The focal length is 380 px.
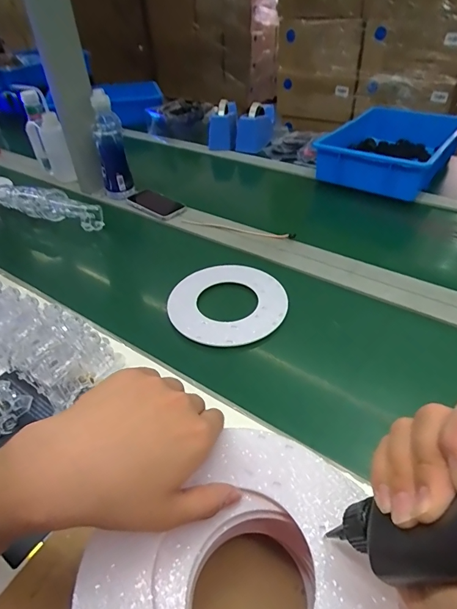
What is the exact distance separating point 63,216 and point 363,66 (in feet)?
5.116

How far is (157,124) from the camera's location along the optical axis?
124.6 cm

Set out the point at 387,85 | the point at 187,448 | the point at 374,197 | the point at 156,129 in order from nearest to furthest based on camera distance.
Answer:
the point at 187,448 < the point at 374,197 < the point at 156,129 < the point at 387,85

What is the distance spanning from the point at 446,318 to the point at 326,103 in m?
1.672

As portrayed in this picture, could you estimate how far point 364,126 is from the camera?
3.544ft

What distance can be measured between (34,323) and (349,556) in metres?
0.432

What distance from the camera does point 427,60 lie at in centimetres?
158.2

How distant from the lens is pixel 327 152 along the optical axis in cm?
88.7

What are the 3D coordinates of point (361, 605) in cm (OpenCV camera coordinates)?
(7.9, 17.9, 22.4)

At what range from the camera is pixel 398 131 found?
110.5 cm

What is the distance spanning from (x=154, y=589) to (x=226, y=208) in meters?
1.186

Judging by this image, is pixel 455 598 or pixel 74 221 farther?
pixel 74 221

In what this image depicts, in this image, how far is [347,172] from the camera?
0.900 m

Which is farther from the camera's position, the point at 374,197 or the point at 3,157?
the point at 3,157

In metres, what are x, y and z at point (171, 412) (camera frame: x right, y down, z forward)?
(-0.036, 0.068, 0.238)

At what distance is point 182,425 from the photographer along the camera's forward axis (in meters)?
0.237

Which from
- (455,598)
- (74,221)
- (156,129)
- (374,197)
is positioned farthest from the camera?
(156,129)

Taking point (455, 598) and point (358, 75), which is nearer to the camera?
point (455, 598)

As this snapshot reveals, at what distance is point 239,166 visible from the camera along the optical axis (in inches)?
47.15

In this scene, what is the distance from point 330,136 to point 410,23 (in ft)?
3.417

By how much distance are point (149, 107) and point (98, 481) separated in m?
1.395

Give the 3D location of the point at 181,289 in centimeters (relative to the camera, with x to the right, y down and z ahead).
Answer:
(-8.3, -2.6, 66.0)

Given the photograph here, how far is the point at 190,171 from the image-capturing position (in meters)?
1.228
